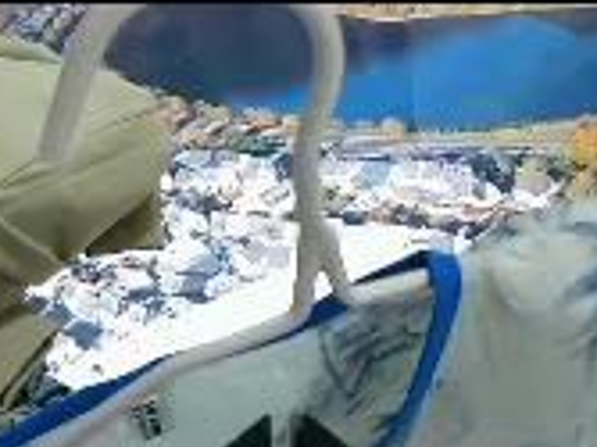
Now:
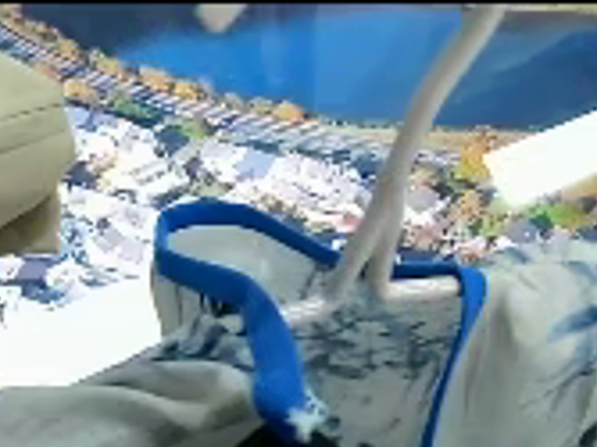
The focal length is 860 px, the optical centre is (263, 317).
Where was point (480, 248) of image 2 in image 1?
hidden
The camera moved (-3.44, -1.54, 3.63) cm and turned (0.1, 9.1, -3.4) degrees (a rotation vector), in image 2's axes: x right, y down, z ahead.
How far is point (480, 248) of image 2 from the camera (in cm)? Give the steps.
Same point in image 1: hidden, so can't triangulate
Depth by eye: about 73.8 cm
